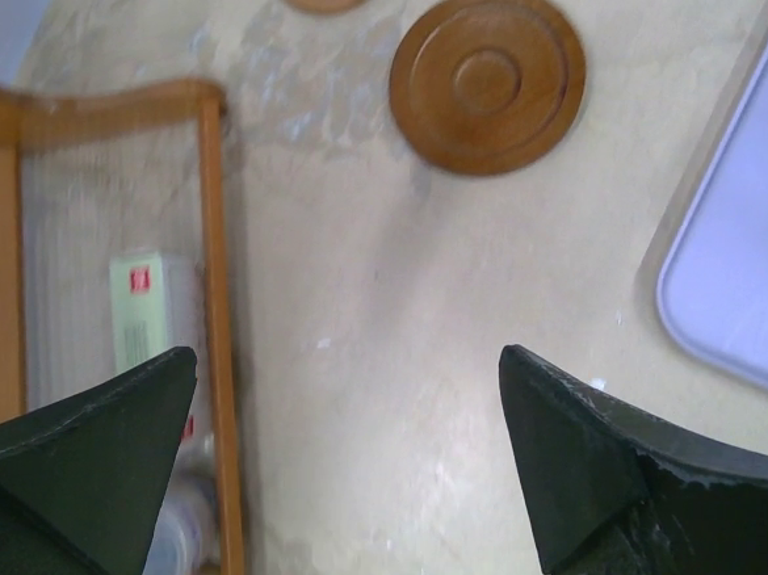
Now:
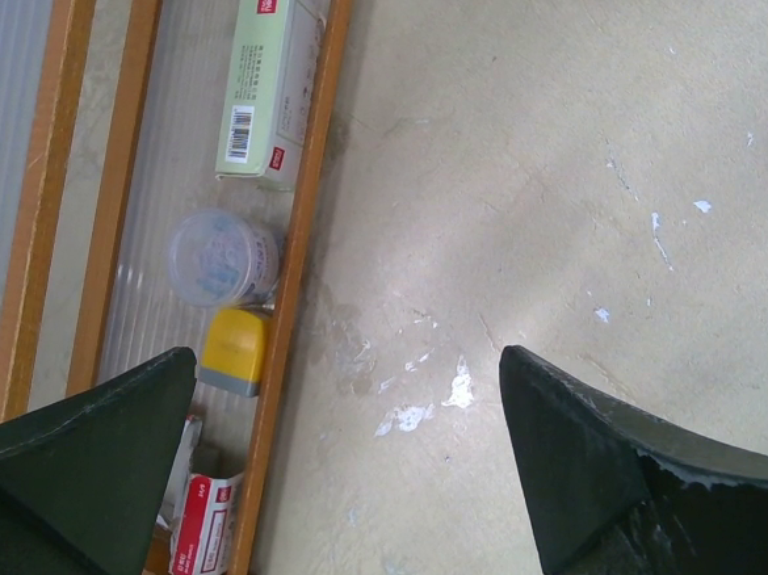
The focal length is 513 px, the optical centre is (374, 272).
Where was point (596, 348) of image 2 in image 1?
hidden
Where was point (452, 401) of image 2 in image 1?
out of view
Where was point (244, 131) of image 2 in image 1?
hidden
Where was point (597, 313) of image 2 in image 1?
hidden
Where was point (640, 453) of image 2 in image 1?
on the gripper
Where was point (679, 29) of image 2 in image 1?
[531, 228]
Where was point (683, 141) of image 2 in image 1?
[563, 327]
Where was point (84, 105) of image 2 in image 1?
out of view
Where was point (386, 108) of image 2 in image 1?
[284, 334]
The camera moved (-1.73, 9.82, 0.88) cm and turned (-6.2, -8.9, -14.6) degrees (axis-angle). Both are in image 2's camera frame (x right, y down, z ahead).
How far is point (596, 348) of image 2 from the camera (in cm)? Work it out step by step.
Same point in image 1: hidden, so can't triangulate
Depth ≈ 26.6 cm
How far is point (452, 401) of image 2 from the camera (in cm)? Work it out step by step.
Same point in image 1: out of view, so can't triangulate
Depth ≈ 29.5 cm
